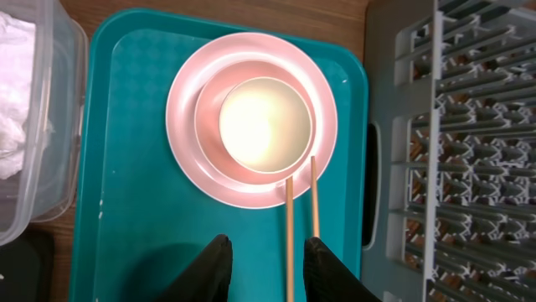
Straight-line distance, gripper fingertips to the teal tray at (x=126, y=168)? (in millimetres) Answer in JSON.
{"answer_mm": 228}

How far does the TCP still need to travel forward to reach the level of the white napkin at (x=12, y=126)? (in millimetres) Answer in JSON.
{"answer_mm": 139}

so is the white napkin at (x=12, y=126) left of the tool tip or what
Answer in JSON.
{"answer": true}

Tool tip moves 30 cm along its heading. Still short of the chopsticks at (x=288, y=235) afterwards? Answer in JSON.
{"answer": false}

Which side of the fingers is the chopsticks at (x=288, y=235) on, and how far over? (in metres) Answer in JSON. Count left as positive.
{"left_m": -0.021}

